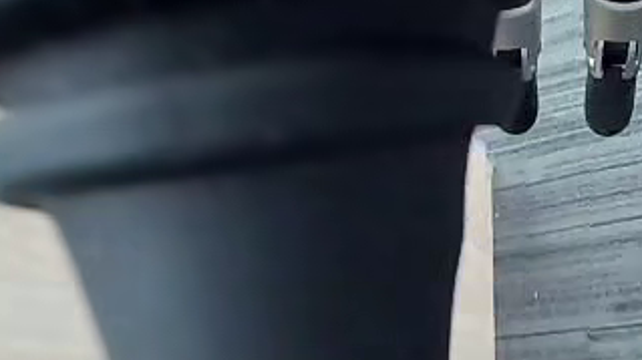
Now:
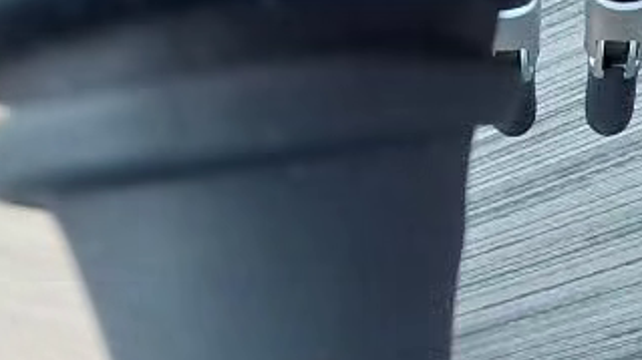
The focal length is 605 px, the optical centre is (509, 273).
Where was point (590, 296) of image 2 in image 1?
out of view
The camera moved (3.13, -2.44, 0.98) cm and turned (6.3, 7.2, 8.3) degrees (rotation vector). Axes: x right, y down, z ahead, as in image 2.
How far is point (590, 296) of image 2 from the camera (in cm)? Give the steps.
Match in image 1: out of view, so can't triangulate
Depth by eye ≈ 63.9 cm
